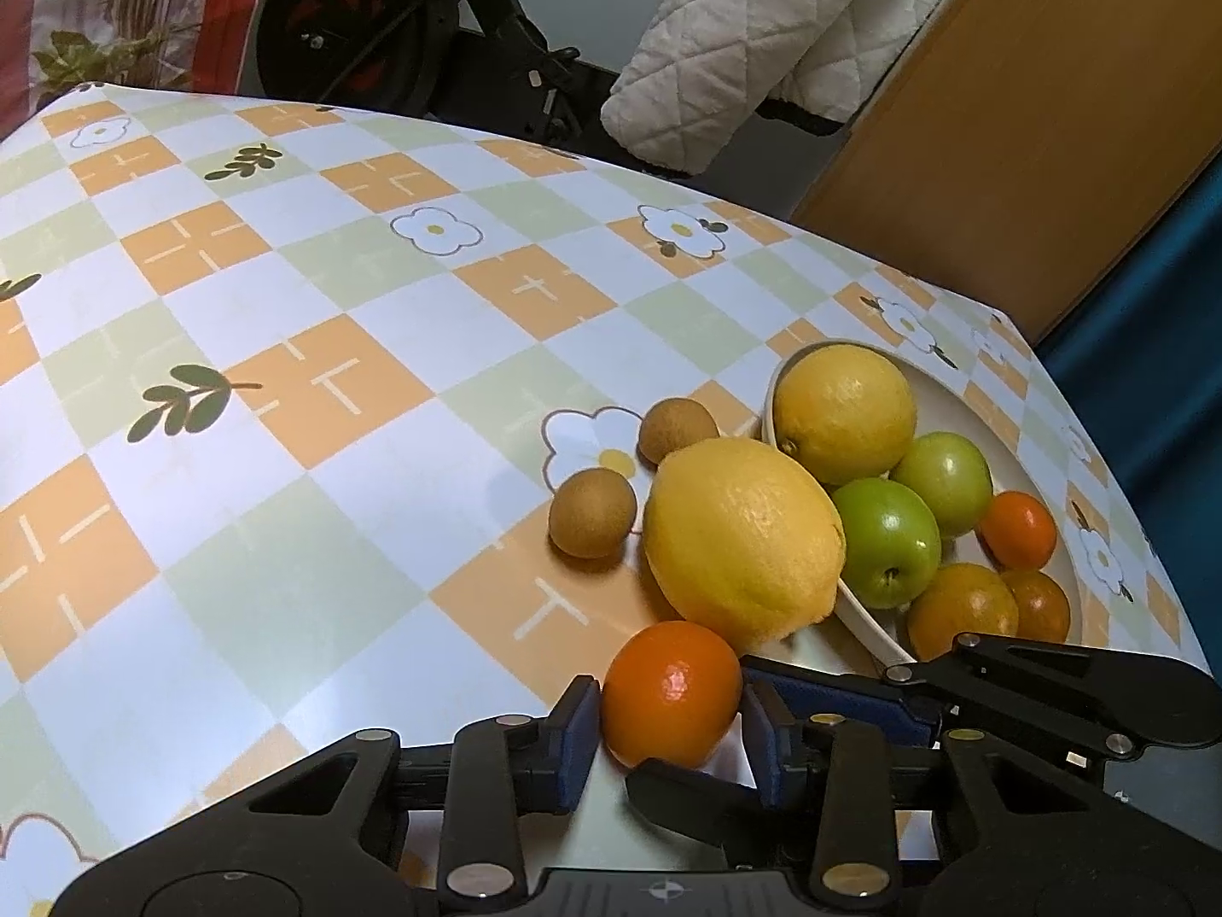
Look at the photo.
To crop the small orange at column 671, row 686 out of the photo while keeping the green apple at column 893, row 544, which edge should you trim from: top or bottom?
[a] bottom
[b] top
[a] bottom
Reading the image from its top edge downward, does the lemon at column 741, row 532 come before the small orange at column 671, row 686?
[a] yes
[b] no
[a] yes
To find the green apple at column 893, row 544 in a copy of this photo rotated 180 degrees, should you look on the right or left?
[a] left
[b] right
[a] left
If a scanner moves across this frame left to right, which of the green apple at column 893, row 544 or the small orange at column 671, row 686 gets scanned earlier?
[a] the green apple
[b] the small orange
[b] the small orange
